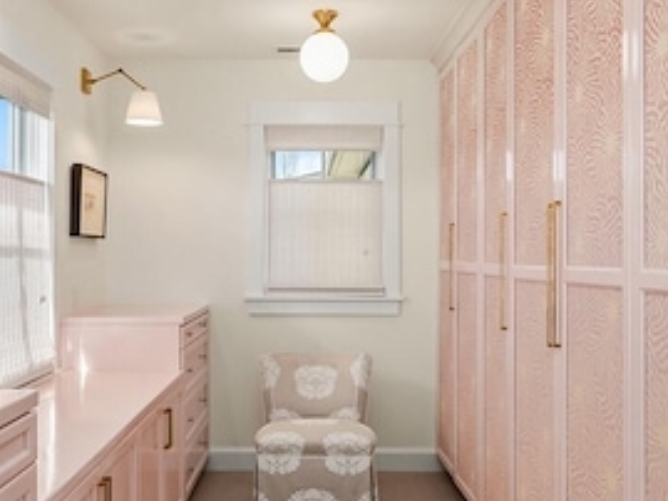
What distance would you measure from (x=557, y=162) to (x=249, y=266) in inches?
103

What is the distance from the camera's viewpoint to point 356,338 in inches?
193

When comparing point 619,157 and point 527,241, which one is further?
point 527,241

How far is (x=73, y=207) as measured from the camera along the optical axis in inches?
161

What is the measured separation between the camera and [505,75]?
332 cm

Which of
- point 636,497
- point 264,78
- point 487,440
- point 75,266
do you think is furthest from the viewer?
point 264,78

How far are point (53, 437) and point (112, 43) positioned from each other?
285 cm

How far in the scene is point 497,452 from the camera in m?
3.38

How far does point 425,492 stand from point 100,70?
10.3 ft

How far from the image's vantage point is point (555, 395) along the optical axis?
2.61 m

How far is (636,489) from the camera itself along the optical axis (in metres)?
1.98

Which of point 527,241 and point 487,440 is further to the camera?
point 487,440

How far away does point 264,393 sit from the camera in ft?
14.6

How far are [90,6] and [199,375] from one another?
2.05 metres

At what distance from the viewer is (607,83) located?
2.22 meters

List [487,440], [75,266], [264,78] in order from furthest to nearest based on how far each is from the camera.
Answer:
[264,78]
[75,266]
[487,440]

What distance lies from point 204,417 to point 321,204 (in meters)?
1.51

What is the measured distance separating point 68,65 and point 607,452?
325cm

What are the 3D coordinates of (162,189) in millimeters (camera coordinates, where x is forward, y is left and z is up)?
(4901, 1084, 375)

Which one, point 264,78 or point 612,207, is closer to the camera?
point 612,207

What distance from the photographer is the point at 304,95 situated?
4.97m

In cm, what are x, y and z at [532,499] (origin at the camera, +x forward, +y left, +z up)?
(287, -72, -92)

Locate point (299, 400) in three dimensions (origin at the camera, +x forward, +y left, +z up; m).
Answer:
(4.36, 0.20, -0.85)
